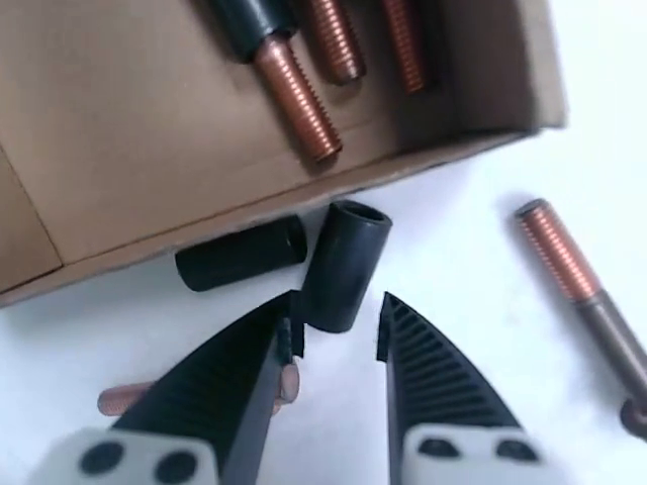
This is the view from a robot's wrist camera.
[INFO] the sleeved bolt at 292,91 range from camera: 118 millimetres.
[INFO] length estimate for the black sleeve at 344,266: 39 millimetres.
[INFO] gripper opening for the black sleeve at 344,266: 17 millimetres.
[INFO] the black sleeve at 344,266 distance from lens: 124 millimetres.
